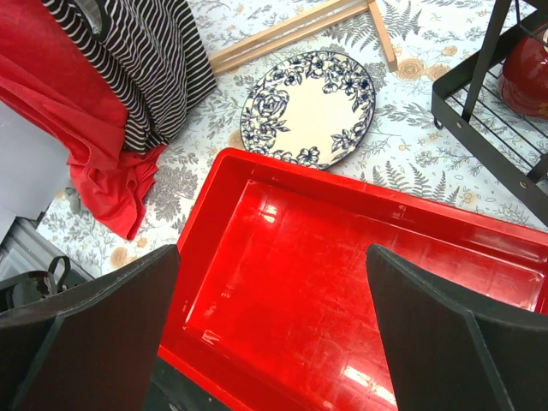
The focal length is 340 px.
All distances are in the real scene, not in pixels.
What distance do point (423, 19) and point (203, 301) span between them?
1.801 ft

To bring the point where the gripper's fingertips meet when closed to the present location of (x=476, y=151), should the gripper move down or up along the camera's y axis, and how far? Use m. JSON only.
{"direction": "up", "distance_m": 0.087}

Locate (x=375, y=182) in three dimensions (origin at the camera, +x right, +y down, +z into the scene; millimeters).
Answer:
(140, -37, 466)

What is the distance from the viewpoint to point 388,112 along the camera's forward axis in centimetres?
49.0

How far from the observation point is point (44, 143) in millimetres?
731

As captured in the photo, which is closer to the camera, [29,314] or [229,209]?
[29,314]

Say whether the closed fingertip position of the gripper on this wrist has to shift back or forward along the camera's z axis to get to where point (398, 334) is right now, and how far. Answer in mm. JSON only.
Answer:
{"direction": "back", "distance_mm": 39}

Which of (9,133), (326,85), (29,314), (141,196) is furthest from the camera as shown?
(9,133)

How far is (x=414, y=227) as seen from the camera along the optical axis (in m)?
0.412

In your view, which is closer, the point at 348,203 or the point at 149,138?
the point at 348,203

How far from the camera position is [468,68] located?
0.407 meters

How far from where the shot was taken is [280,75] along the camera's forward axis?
22.25 inches

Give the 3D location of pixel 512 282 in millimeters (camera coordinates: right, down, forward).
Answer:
(264, 81, 368)

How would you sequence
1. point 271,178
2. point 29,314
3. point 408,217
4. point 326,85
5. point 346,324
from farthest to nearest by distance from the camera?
1. point 326,85
2. point 271,178
3. point 346,324
4. point 408,217
5. point 29,314

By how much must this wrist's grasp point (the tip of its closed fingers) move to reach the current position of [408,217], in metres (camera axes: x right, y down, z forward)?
(0.158, -0.010, 0.243)

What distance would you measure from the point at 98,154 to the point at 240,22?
387 mm

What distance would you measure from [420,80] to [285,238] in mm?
301

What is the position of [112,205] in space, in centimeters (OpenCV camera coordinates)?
(-29.6, -0.6, 61.2)

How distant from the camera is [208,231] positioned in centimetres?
49.6

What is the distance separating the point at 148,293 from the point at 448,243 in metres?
0.385

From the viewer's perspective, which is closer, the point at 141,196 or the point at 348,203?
the point at 348,203

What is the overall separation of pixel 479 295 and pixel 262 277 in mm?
407

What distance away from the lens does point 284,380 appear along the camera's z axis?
16.93 inches

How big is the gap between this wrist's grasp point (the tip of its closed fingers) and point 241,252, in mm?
364

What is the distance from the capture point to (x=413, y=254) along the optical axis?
0.415 metres

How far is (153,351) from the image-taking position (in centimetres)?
12.0

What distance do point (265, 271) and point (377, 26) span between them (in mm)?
411
